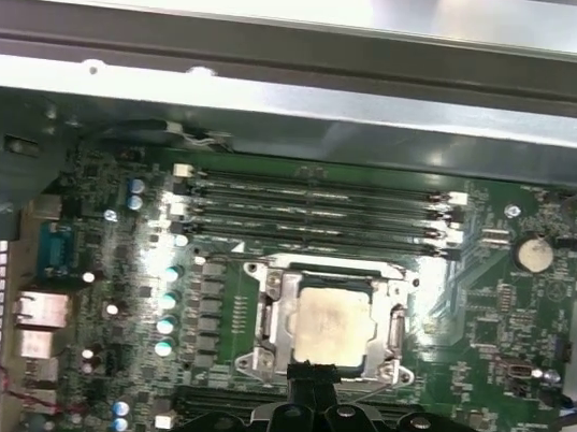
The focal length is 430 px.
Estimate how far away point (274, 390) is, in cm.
24.6
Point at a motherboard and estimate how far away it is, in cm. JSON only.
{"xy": [206, 270], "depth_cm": 23.9}
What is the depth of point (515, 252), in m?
0.247
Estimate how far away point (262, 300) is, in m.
0.242
